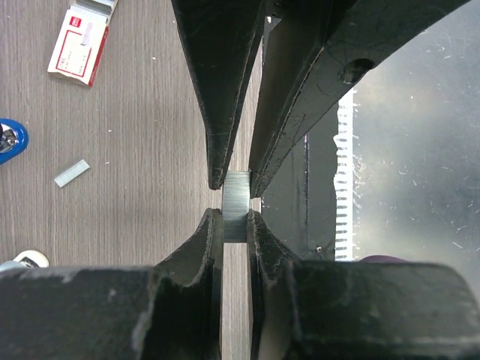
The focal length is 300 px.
fingertips → the staples (centimeters) = 1.6
